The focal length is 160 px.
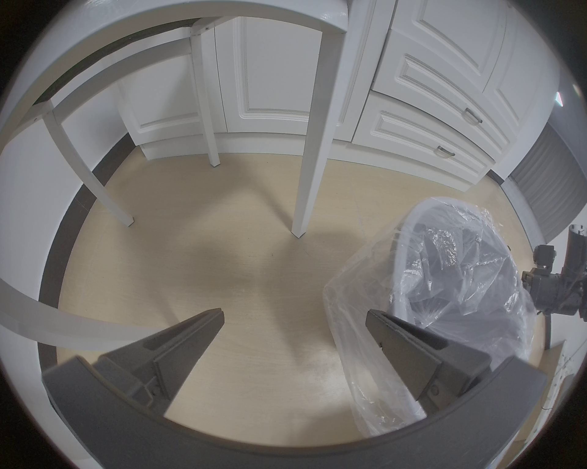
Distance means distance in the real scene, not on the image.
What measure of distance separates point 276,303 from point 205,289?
146 millimetres

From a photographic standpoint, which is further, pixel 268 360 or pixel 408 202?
pixel 408 202

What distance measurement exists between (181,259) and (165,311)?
121 millimetres

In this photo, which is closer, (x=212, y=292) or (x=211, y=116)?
(x=212, y=292)

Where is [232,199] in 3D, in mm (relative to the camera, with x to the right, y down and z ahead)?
(-164, -95, 406)

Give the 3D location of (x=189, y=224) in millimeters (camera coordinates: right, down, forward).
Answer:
(-262, -27, 357)

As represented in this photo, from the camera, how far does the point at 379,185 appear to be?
49.6cm

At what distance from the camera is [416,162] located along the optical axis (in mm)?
503

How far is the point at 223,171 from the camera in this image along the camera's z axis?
0.46m

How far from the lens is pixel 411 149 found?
44.7 cm

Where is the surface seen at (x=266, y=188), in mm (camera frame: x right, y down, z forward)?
(-77, -132, 436)

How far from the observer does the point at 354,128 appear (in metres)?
0.42

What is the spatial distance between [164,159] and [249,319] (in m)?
0.66

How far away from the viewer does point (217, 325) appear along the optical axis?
0.284ft

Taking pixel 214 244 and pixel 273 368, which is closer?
pixel 273 368

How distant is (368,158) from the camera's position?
52.2 cm

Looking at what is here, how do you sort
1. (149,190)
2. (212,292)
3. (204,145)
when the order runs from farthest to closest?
(204,145)
(149,190)
(212,292)

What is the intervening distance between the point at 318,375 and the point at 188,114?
0.73 meters

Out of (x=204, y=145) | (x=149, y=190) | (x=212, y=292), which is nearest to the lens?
(x=212, y=292)

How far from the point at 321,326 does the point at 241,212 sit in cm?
31.8

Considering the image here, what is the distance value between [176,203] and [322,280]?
1.442 feet

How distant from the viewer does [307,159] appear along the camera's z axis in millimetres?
196

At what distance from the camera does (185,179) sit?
431mm
